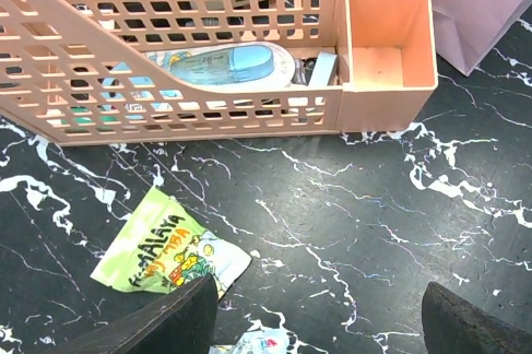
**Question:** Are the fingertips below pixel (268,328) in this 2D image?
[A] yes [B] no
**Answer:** B

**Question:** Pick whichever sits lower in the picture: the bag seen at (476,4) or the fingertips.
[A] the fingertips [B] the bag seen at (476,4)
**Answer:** A

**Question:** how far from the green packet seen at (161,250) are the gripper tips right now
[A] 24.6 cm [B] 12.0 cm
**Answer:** A

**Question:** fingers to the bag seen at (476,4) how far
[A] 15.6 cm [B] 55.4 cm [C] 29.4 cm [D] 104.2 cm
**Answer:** C

